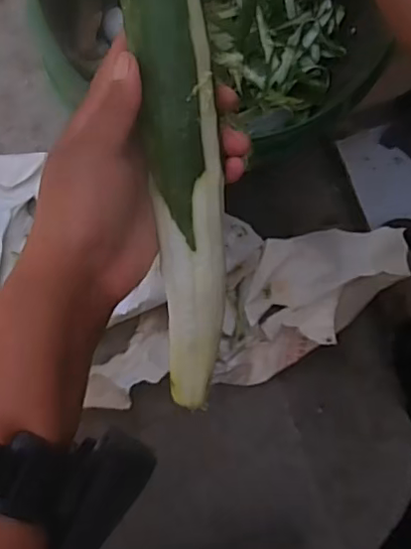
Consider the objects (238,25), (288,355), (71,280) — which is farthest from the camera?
(288,355)

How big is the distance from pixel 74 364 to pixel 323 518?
0.578m

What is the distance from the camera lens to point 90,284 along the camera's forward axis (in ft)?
0.907

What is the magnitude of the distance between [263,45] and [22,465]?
0.453 m

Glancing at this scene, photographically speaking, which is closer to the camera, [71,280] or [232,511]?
[71,280]

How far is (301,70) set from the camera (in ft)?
1.819

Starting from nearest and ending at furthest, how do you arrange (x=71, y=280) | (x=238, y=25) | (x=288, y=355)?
(x=71, y=280), (x=238, y=25), (x=288, y=355)

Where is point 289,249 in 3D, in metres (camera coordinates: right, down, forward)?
(0.099, -0.033, 0.712)

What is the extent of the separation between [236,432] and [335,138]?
1.294 ft

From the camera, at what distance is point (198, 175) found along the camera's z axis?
0.952ft

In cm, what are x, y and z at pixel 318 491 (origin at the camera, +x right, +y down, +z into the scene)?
(13.7, 26.8, 76.3)

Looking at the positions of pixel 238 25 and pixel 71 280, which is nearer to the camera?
pixel 71 280

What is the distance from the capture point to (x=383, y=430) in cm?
76.4

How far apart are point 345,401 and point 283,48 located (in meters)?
0.444

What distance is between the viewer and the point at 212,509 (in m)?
0.766

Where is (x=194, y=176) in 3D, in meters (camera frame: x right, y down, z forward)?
(-0.007, -0.051, 0.290)

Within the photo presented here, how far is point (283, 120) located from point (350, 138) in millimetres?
230

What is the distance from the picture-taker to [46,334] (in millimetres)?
268

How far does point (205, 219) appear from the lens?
11.75 inches

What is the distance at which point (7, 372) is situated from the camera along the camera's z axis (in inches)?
10.41

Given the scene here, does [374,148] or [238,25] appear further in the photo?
[374,148]

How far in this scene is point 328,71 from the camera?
566 millimetres

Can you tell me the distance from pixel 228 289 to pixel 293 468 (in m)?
0.239
